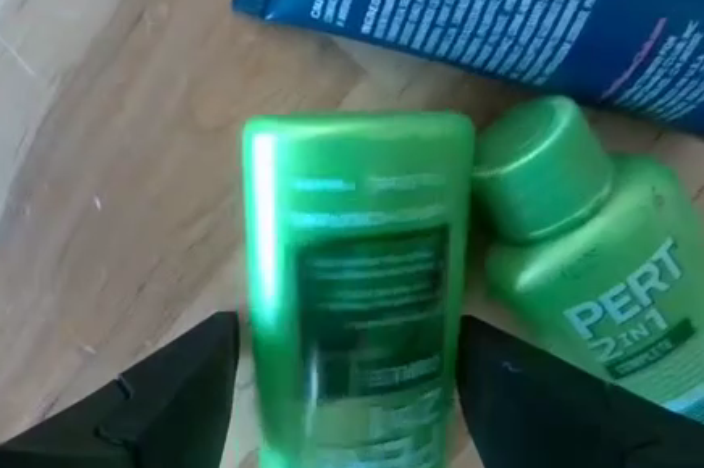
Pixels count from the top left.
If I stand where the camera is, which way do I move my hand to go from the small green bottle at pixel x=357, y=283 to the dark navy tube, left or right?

right

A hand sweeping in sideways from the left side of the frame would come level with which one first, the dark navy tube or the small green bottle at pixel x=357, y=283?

the small green bottle

